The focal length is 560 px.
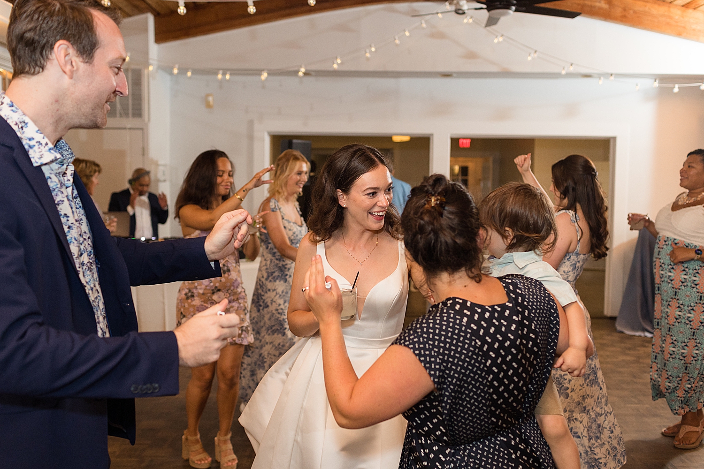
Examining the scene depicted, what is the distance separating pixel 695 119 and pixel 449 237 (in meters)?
6.66

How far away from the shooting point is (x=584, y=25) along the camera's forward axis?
19.9 ft

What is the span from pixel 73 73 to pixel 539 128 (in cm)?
606

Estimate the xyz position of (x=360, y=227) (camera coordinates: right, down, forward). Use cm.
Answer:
(3, -3, 208)

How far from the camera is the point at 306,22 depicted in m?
6.16

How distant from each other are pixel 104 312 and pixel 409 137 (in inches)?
273

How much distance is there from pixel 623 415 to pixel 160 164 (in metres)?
5.24

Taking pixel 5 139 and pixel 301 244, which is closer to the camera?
pixel 5 139

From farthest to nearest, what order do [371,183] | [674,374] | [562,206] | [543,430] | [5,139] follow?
[674,374] → [562,206] → [371,183] → [543,430] → [5,139]

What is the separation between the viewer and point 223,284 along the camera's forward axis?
297cm

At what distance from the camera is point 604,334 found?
5.97 meters

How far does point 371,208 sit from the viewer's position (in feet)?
6.58

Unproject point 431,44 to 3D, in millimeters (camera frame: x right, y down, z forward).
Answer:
(868, -2083, 6105)

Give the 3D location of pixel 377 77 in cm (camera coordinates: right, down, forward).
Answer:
(30, -184, 651)

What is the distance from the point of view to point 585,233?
8.93 ft

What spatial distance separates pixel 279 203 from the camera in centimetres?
351

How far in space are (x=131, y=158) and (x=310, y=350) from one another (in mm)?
5165

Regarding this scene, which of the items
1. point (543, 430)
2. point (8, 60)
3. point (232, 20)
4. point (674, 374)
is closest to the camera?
point (543, 430)

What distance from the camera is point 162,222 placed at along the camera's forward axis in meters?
5.98

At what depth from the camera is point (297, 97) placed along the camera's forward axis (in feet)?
21.5

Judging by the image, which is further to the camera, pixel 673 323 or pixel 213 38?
pixel 213 38

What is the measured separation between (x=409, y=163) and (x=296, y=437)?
671 cm

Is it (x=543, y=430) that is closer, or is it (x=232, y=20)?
(x=543, y=430)
